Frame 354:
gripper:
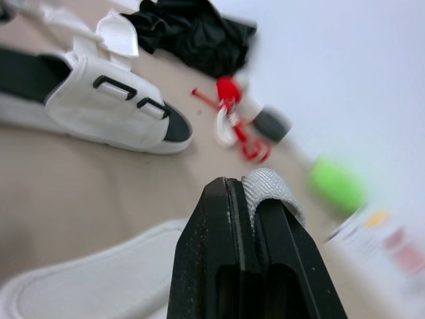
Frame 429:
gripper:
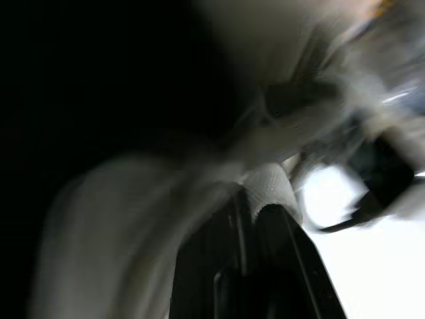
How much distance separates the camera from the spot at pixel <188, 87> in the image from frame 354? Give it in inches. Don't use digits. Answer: nineteen inches
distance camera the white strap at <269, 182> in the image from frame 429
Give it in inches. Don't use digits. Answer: three inches
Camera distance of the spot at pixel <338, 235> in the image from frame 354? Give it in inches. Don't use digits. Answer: fifteen inches
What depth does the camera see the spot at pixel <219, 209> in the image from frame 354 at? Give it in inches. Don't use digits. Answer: three inches
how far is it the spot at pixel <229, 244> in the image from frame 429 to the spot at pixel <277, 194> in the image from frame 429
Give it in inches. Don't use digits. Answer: one inch
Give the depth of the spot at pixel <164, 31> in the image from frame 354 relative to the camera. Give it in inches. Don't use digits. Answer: twenty inches
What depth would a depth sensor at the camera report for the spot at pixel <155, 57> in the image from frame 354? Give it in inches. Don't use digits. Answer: twenty inches
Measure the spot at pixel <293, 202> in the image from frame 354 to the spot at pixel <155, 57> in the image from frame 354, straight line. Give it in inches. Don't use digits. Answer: twenty inches
